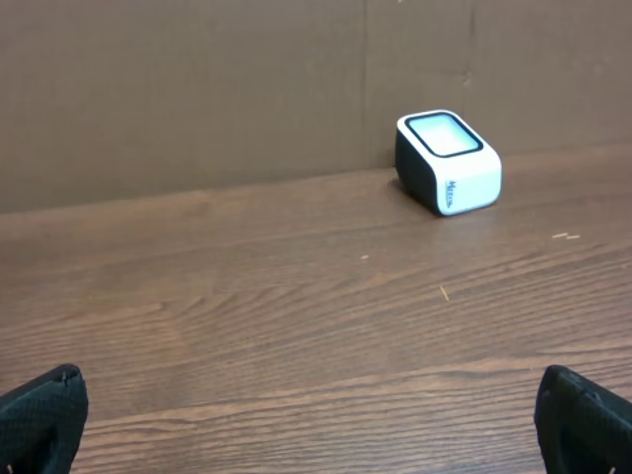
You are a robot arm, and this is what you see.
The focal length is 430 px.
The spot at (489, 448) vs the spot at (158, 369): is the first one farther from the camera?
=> nope
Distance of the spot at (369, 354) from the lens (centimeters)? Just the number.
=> 32.5
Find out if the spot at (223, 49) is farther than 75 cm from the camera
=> nope
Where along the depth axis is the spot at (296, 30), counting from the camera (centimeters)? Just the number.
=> 54.3
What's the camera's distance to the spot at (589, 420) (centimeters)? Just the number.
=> 7.3
